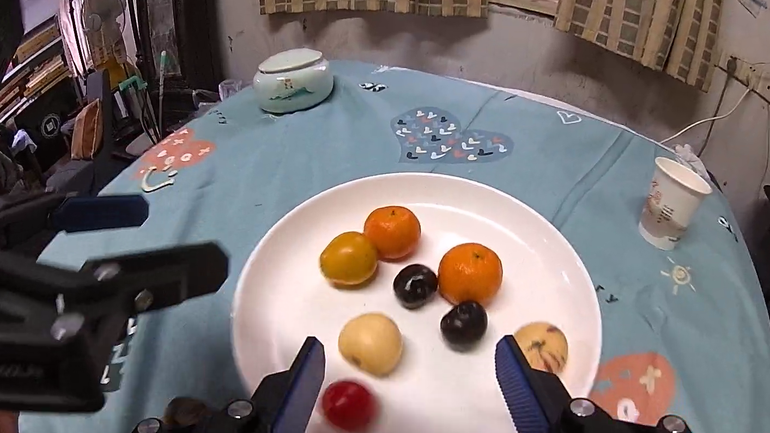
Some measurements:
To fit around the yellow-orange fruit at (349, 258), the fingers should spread 4.3 centimeters.
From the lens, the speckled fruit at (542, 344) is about 18.8 centimeters away.
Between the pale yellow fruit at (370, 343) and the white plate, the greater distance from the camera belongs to the white plate.
